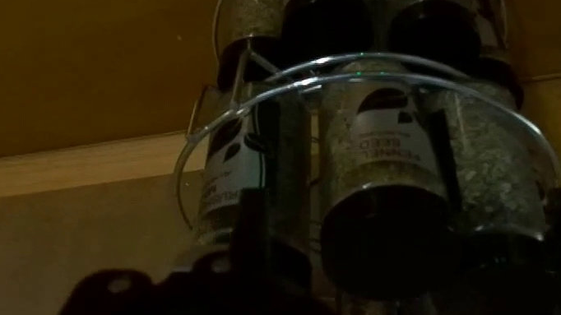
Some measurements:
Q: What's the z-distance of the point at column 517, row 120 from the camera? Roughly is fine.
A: approx. 22 centimetres
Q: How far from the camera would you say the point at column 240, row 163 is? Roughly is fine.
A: approx. 21 centimetres
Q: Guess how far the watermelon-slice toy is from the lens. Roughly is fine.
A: I'd need a view that shows the watermelon-slice toy, and this one doesn't.
